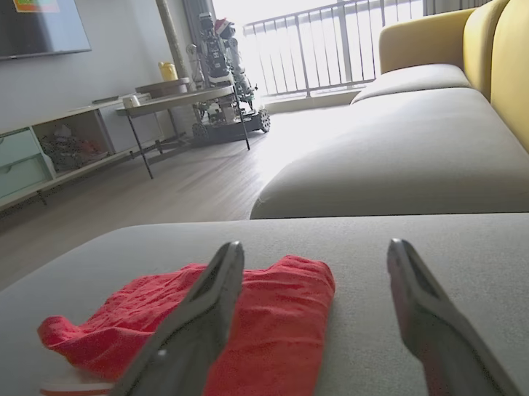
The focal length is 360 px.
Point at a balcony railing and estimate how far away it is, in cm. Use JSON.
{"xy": [311, 51], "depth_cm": 361.6}
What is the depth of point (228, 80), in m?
2.80
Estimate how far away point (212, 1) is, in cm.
363.3
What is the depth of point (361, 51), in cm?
348.3
